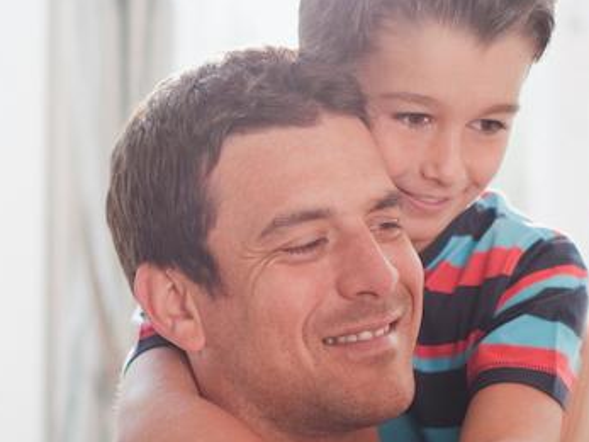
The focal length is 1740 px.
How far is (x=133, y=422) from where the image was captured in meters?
1.53

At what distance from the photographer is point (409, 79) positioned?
5.40 ft

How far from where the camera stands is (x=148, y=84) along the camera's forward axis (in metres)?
3.37

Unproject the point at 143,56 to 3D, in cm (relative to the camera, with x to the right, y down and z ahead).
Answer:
(-29, -32, 338)

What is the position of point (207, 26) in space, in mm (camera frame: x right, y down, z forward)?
(-176, -393, 3520)

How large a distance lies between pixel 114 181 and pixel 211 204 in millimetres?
131

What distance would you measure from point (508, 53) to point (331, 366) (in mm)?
383

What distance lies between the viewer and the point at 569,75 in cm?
393

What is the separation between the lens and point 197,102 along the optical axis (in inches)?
60.3

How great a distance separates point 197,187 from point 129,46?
75.2 inches

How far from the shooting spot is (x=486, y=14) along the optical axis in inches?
64.7

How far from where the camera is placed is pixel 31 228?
134 inches

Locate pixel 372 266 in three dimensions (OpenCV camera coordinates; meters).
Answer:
(0.06, 0.04, 1.46)

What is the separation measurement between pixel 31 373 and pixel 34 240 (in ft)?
0.86

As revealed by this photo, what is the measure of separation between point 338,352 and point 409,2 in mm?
359

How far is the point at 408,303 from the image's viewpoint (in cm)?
148

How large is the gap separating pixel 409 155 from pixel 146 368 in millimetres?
317

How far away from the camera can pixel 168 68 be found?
11.2 ft
